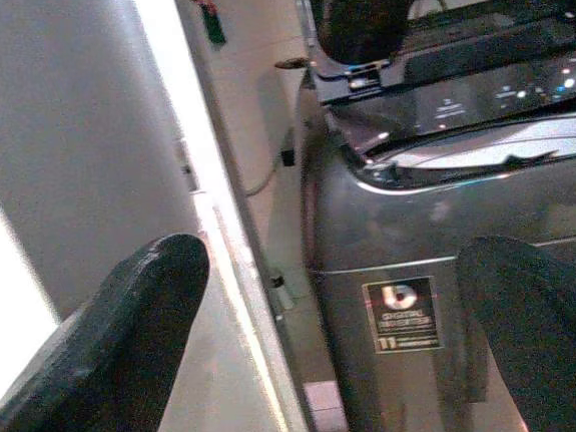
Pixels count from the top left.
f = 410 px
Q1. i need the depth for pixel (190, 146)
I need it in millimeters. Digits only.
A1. 207

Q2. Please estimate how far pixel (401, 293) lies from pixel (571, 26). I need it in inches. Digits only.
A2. 18.0

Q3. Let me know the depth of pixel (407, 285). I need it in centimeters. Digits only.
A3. 26.3

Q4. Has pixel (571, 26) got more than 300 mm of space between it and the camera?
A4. Yes.

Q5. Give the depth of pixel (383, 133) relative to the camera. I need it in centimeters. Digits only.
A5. 53.5

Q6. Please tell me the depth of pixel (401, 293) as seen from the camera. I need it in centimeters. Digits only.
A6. 26.5

